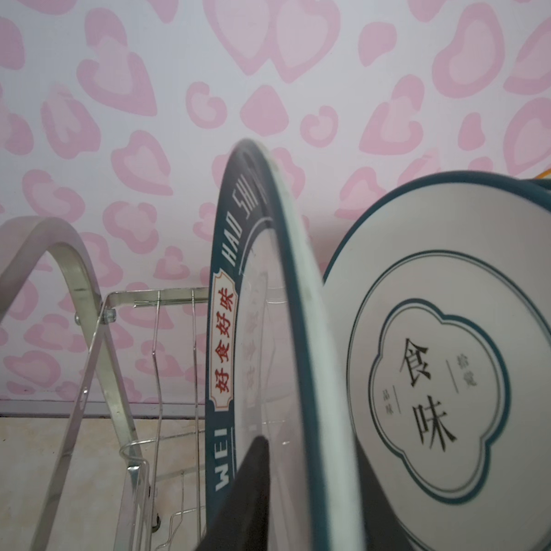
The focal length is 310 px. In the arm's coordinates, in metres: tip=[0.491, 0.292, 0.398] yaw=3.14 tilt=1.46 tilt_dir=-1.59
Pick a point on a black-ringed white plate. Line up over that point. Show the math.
Black-ringed white plate: at (485, 363)
Going straight down, the gripper lands at: (298, 453)
Error right in the image ≈ 0.078 m
Error up in the image ≈ 0.037 m
Image right, in the arm's axes = (cos(yaw), sin(yaw)) = (cos(3.14), sin(3.14)) = (-1.000, 0.002)
Image up, in the arm's axes = (-sin(yaw), cos(yaw)) = (-0.002, -1.000)
Move = error right × image right + error up × image up = 0.078 × (-1.000, 0.002) + 0.037 × (-0.002, -1.000) = (-0.078, -0.037) m
New position = tip + move = (0.491, 0.292) + (-0.078, -0.037) = (0.413, 0.255) m
Length of the move = √((-0.078)² + (-0.037)²) = 0.086 m
Lined up to begin with (within 0.02 m)? 0.086 ≥ 0.02, so no
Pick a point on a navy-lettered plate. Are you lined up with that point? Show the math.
Navy-lettered plate: at (227, 225)
Going straight down, the gripper lands at: (298, 453)
Error right in the image ≈ -0.039 m
Error up in the image ≈ 0.093 m
Image right, in the arm's axes = (cos(yaw), sin(yaw)) = (cos(3.14), sin(3.14)) = (-1.000, 0.002)
Image up, in the arm's axes = (-sin(yaw), cos(yaw)) = (-0.002, -1.000)
Move = error right × image right + error up × image up = -0.039 × (-1.000, 0.002) + 0.093 × (-0.002, -1.000) = (0.039, -0.093) m
New position = tip + move = (0.491, 0.292) + (0.039, -0.093) = (0.530, 0.199) m
Length of the move = √(0.039² + (-0.093)²) = 0.101 m
Lined up (within 0.02 m)? 0.101 ≥ 0.02, so no
